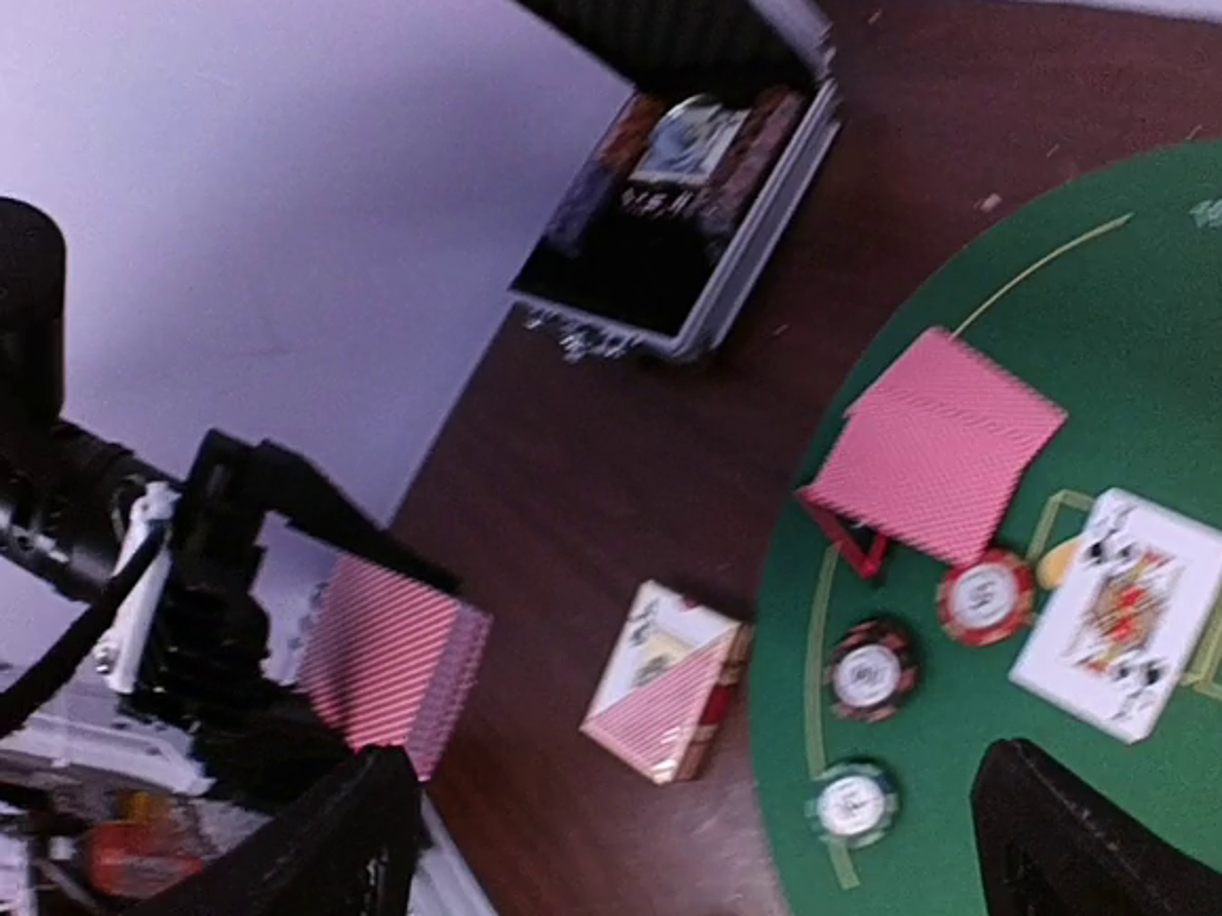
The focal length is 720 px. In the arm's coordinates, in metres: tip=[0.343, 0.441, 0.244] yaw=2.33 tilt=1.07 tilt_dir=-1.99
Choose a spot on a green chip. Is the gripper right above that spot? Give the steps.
Green chip: at (855, 803)
Going straight down, the gripper lands at: (1013, 766)
Gap right in the image: about -0.070 m
Gap up in the image: about -0.007 m
Image right, in the arm's axes = (cos(yaw), sin(yaw)) = (cos(2.33), sin(2.33)) = (-0.688, 0.725)
Image up, in the arm's axes = (-sin(yaw), cos(yaw)) = (-0.725, -0.688)
Move = gap right * image right + gap up * image up = -0.070 * (-0.688, 0.725) + (-0.007) * (-0.725, -0.688) = (0.053, -0.046) m
New position = tip + move = (0.343, 0.441) + (0.053, -0.046) = (0.396, 0.395) m
Distance to move = sqrt(0.053^2 + (-0.046)^2) = 0.070 m
Lined up (within 0.02 m)? 0.070 >= 0.02, so no
